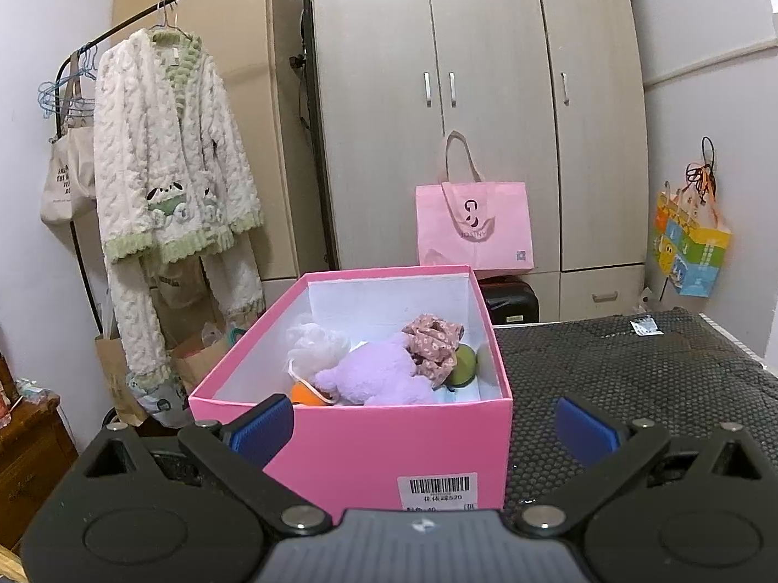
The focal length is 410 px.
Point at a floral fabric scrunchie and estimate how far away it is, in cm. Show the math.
Location: (435, 342)
Edges: (406, 341), (457, 359)
Size in pixels = sqrt((457 - 406)^2 + (359 - 341)^2) = 54 px
Actual size ≈ 5.5 cm
Depth = focal length * actual size / size in pixels = 410 * 5.5 / 54 = 41.8 cm
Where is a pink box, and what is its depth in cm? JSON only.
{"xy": [361, 452], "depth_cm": 22.6}
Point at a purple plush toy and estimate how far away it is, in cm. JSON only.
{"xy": [377, 375], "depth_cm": 34.7}
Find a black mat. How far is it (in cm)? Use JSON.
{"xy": [652, 381], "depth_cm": 39.1}
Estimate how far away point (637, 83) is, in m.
1.07
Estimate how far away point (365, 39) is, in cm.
100.4
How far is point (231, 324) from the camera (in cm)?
115.1
